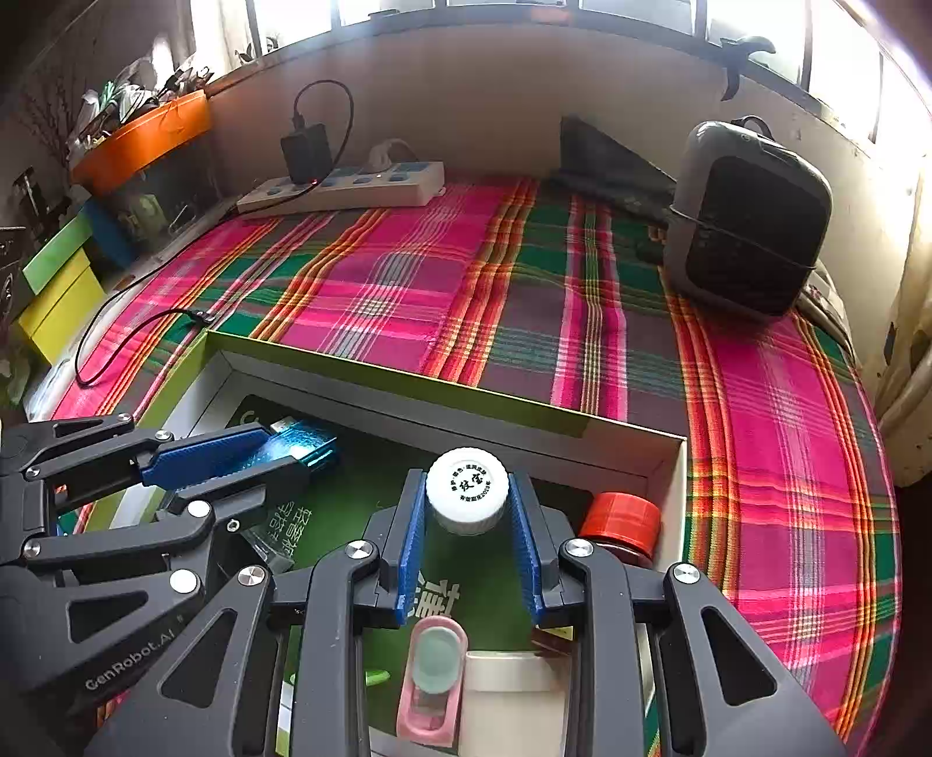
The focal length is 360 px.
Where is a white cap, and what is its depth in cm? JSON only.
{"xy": [466, 486], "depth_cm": 11.2}
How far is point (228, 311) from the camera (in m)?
0.23
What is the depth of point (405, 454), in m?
0.15
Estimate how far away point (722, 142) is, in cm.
13.1
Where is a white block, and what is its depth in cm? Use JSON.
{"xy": [513, 693], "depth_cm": 7.9}
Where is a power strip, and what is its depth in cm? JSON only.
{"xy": [344, 186], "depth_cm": 31.0}
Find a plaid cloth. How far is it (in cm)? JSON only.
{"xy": [407, 279], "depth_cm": 23.3}
